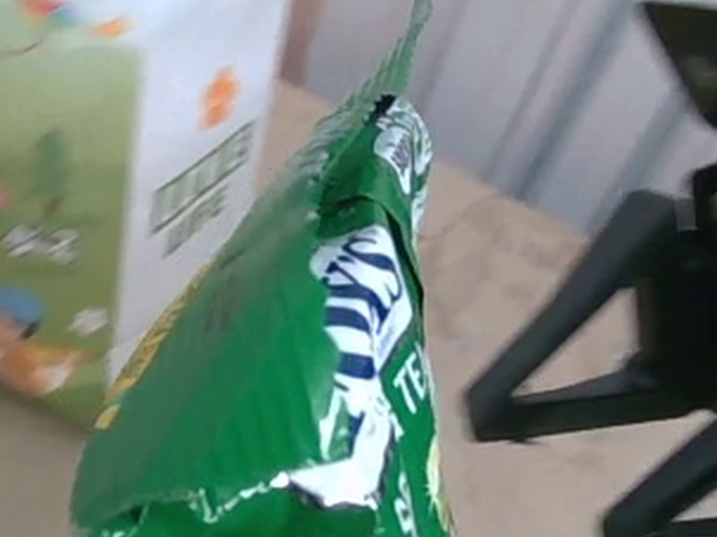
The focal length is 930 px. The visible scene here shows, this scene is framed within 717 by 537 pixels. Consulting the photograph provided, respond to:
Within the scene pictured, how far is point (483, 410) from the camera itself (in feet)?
0.751

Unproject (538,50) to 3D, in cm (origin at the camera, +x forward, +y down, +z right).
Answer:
(70.3, -16.2, 13.5)

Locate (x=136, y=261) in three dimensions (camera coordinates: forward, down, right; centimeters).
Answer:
(37.0, -0.2, -8.8)

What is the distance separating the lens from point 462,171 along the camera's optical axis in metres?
0.703

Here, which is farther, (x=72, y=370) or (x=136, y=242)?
(x=72, y=370)

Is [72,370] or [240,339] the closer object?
[240,339]

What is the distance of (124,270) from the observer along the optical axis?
36.4cm

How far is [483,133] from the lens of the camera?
2.471 feet

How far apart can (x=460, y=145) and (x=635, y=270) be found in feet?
1.779

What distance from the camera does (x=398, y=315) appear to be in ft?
0.284

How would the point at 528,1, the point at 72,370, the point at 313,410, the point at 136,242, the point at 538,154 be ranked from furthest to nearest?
the point at 538,154 → the point at 528,1 → the point at 72,370 → the point at 136,242 → the point at 313,410

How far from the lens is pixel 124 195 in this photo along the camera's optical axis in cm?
34.0

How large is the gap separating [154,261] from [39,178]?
0.230 feet

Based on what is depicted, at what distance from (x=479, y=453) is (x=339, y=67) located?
1.284ft

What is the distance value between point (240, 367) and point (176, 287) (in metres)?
0.347

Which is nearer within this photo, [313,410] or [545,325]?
[313,410]

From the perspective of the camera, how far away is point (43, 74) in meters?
0.302

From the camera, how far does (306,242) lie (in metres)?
0.089

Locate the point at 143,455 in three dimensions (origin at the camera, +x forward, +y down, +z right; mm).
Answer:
(75, 15, -18)

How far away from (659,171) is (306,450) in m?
0.689

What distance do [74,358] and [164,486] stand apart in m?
0.338

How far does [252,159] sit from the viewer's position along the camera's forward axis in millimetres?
436

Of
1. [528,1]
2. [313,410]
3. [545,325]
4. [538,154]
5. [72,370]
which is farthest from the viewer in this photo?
[538,154]
